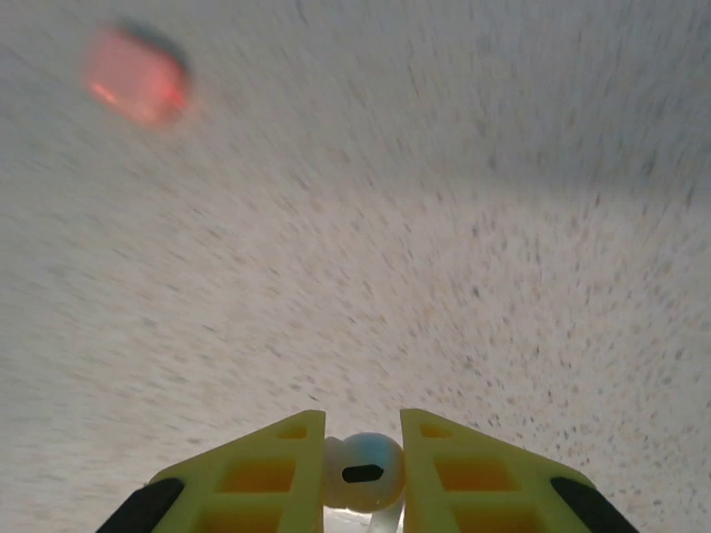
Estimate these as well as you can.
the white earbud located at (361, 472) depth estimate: 8 cm
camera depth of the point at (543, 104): 22 cm
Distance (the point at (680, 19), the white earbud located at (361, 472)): 26 cm
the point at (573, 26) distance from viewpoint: 22 cm
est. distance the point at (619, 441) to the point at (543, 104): 17 cm
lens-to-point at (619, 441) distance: 21 cm
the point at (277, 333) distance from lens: 24 cm
